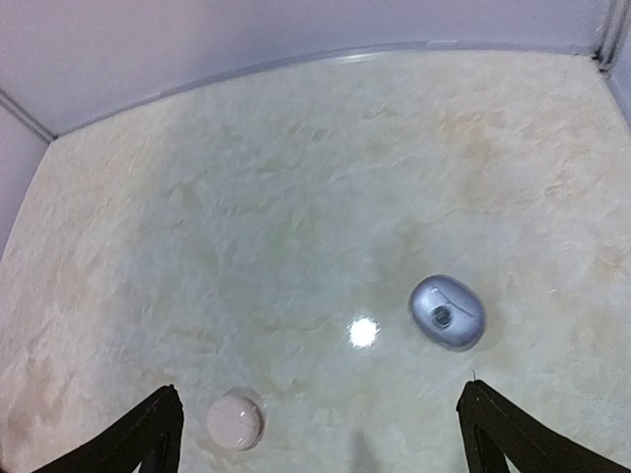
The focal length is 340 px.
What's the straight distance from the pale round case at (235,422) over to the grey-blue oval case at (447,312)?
20.5 cm

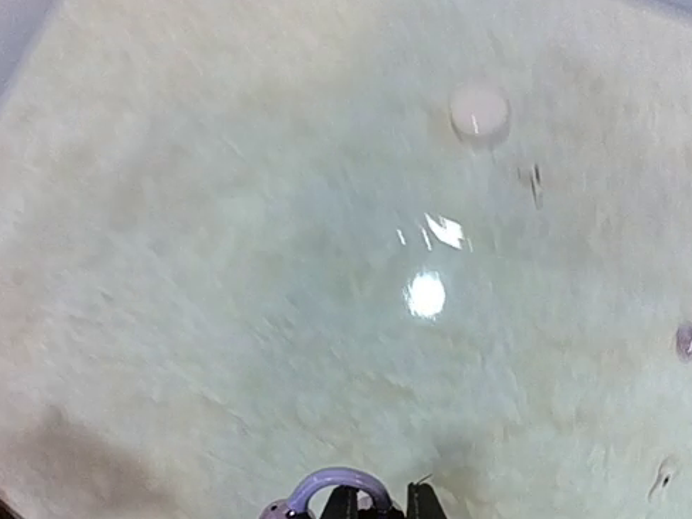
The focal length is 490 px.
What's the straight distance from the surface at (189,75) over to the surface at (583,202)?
39.1 cm

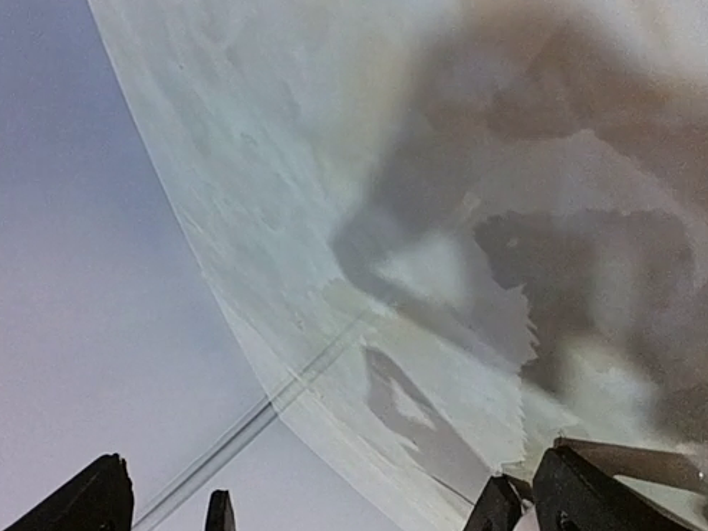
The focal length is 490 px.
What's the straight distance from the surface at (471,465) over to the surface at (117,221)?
22.3 cm

